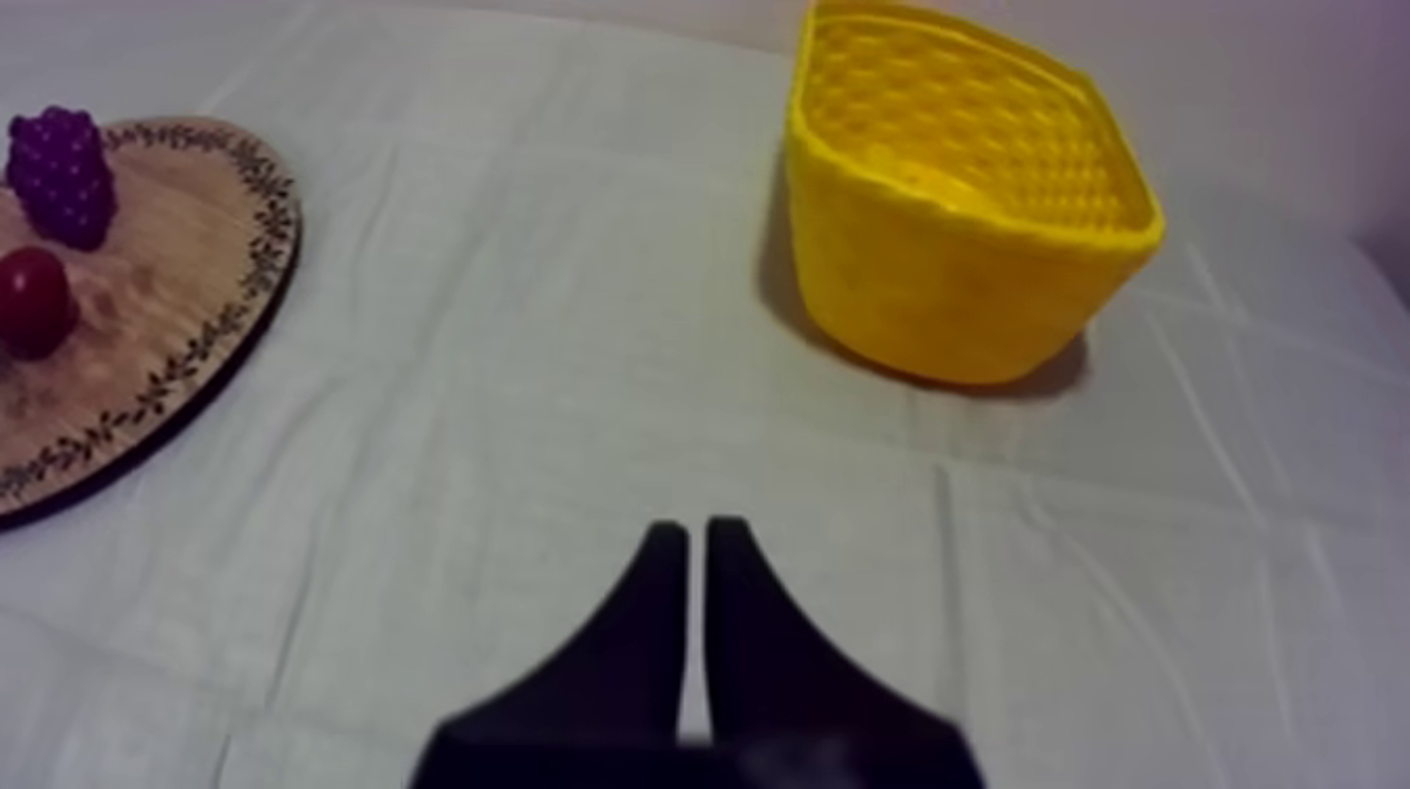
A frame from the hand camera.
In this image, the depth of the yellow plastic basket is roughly 48.5 cm.
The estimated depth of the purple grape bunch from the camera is 32.2 cm.
